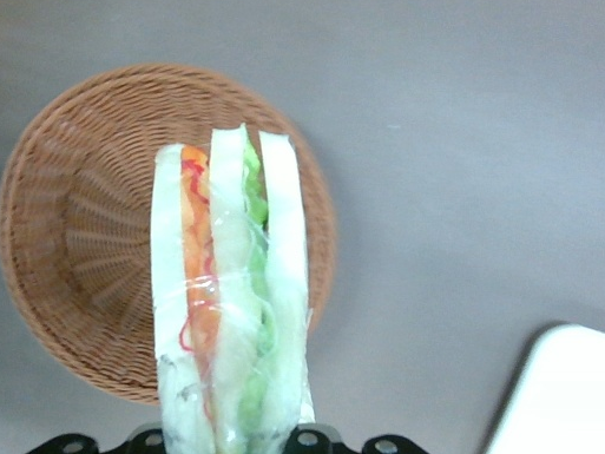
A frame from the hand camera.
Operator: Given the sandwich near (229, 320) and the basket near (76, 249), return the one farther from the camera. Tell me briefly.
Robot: The basket, I'd say.
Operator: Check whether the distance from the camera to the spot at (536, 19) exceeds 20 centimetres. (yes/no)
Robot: yes
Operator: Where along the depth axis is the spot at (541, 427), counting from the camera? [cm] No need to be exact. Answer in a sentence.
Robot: I'd say 44 centimetres.
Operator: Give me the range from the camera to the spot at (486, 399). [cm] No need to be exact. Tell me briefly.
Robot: Looks like 44 centimetres.
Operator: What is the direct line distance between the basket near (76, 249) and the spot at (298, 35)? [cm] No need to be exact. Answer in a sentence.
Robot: The distance is about 28 centimetres.
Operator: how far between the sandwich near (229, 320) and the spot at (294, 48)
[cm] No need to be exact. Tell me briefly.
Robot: Best guess: 35 centimetres.
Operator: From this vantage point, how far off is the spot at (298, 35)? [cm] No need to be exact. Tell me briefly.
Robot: Roughly 41 centimetres from the viewpoint.
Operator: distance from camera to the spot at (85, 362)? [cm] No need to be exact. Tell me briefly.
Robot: About 40 centimetres.
